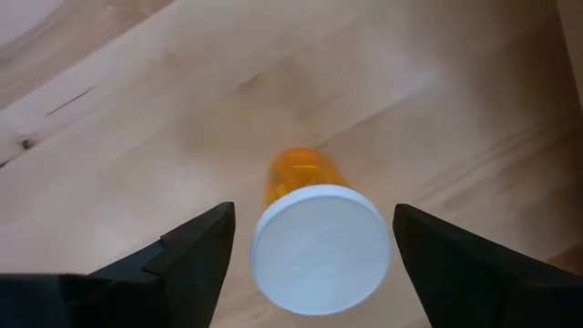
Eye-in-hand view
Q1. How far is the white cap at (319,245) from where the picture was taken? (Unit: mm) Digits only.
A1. 89

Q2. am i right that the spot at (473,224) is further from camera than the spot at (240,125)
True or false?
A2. True.

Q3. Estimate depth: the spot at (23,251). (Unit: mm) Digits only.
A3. 156

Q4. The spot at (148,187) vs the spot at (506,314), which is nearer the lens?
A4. spot at (506,314)

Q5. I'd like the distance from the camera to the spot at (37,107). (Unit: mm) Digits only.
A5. 135

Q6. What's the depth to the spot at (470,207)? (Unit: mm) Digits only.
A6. 167

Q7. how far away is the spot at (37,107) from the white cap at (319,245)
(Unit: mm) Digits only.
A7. 144

